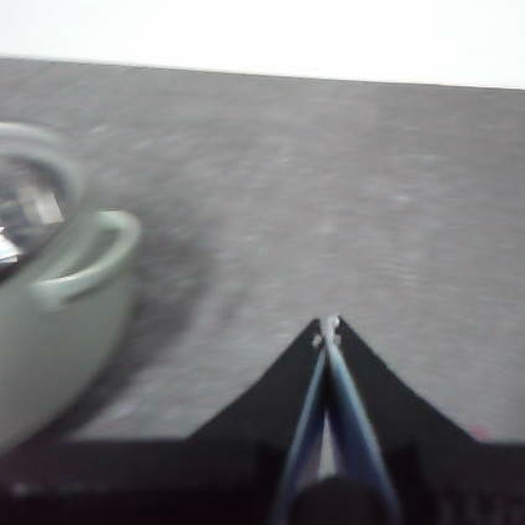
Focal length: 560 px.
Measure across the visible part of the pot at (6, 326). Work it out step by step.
Actual size ~ 22.3 cm
Opposite edges: (30, 125), (30, 435)
Apparent size = 435 - 125 = 310 px
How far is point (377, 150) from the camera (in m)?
0.648
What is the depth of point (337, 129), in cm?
69.3
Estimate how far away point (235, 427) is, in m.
0.081
